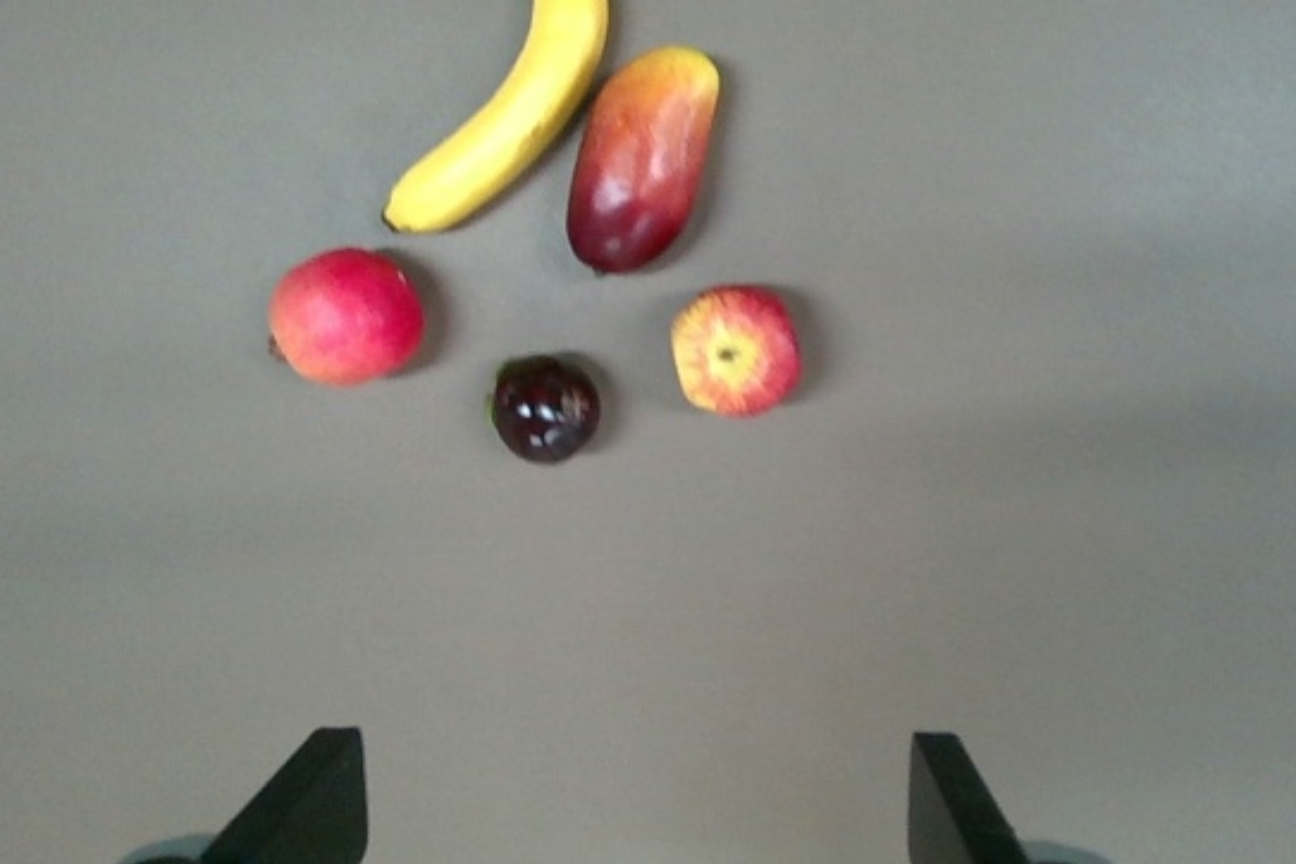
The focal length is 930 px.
Q1. If this image were rotated a full 360 degrees, on which side of the apple would the banana be, right or left?
A1. Left

Q2. If image x increased to the left instead, would the x of the apple minus the x of the banana be positive or negative?
A2. Negative

